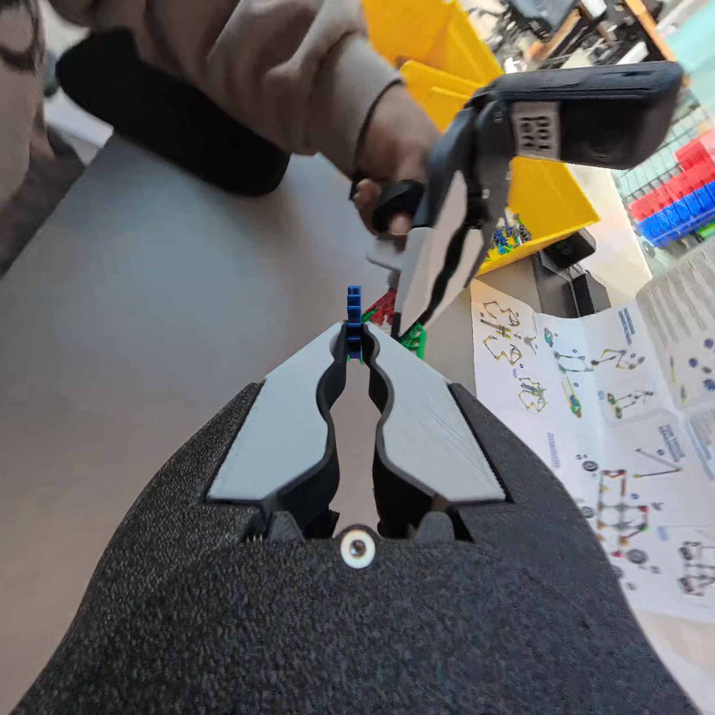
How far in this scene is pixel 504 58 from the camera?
2.987m

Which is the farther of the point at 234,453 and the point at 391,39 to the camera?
the point at 391,39

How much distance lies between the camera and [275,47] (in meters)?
0.216

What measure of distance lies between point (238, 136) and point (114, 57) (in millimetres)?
102

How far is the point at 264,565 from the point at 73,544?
190 mm

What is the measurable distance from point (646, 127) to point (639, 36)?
136.81 inches

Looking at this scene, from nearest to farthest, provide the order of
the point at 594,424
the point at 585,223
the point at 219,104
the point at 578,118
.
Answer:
the point at 578,118, the point at 219,104, the point at 594,424, the point at 585,223

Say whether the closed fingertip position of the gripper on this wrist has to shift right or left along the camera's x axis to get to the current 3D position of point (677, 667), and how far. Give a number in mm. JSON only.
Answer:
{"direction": "right", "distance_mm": 286}

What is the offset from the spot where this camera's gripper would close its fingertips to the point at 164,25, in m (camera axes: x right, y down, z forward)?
(-0.143, -0.231, 0.069)

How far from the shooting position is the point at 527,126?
19.2 cm

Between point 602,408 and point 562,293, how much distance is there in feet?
0.806

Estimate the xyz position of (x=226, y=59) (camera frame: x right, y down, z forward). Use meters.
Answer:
(-0.097, -0.221, 0.223)

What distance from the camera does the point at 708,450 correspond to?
0.986ft

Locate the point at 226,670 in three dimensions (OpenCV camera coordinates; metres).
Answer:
(-0.017, 0.041, 0.039)

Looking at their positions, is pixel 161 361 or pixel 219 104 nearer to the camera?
pixel 161 361

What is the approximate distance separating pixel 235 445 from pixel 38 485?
0.575ft

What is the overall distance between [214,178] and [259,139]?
0.209 ft

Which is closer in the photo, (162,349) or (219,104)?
(162,349)

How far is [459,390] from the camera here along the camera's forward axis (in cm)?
9.4

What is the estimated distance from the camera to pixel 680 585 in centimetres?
28.6

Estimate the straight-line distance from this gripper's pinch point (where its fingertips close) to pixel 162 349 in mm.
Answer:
154

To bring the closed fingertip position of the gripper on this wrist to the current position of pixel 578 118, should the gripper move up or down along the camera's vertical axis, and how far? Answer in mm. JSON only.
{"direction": "up", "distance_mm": 117}

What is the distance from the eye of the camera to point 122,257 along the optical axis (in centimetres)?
22.4

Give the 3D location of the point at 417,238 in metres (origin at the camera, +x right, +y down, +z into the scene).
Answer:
(0.035, -0.069, 0.174)

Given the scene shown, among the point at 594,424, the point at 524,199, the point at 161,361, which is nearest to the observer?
the point at 161,361

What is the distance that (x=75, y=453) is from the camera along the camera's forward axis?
0.175 meters

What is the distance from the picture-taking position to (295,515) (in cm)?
6.9
